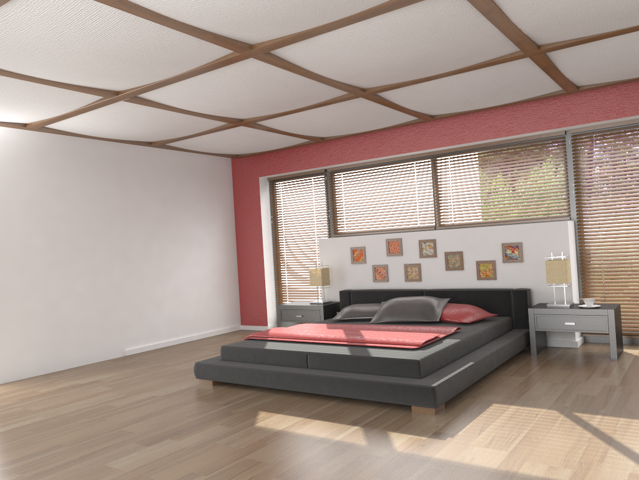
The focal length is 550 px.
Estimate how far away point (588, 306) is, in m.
4.869
